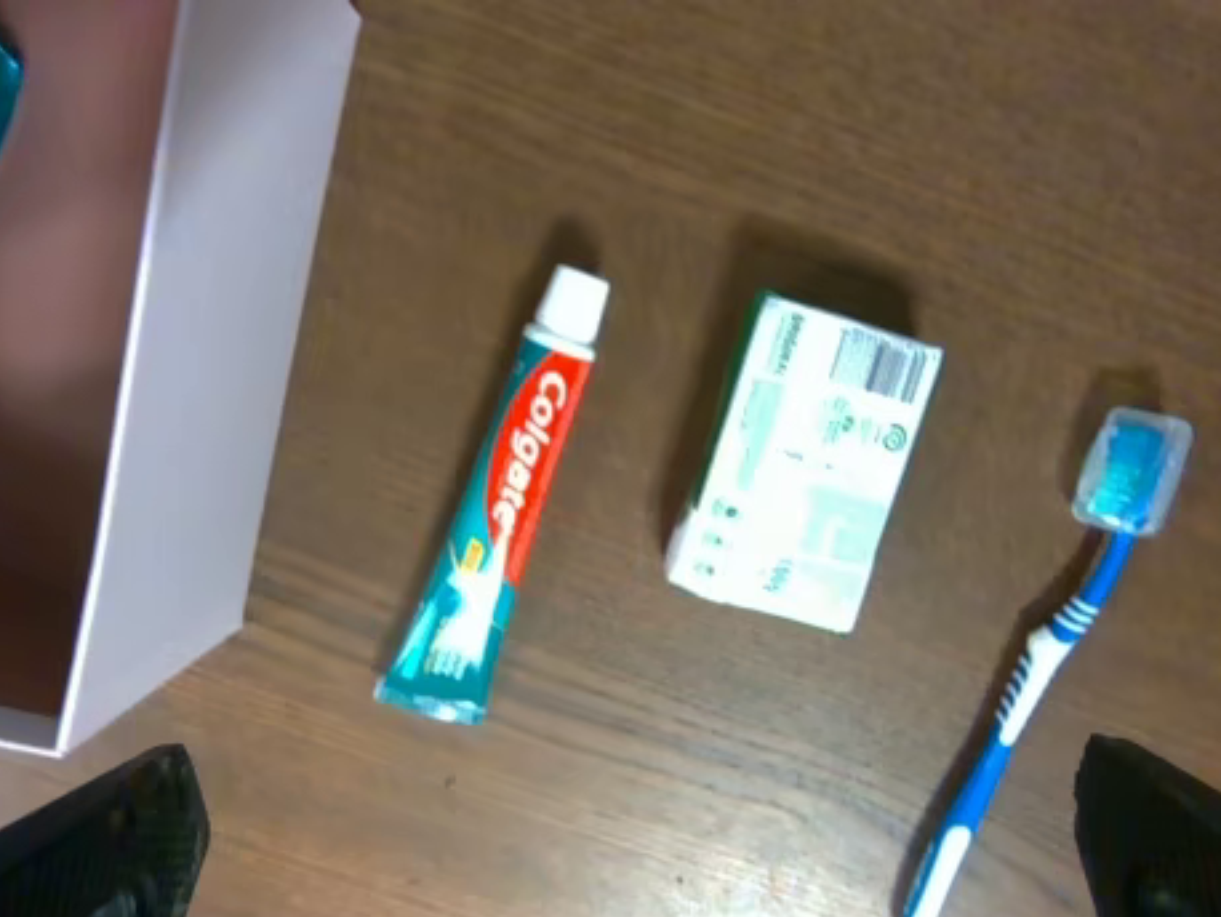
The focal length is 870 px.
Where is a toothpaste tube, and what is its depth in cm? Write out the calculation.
Pixel: (433, 683)
Opposite edges: (426, 713), (574, 270)
Size in the image = sqrt((574 - 426)**2 + (713 - 270)**2) = 467 px
Real size ~ 14.3 cm
Depth = focal length * real size / size in the image = 870 * 14.3 / 467 = 26.6 cm
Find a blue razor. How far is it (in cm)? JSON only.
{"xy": [1134, 467], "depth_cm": 25.4}
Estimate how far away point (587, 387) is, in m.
0.266
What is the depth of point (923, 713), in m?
0.280
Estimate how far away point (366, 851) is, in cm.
28.7
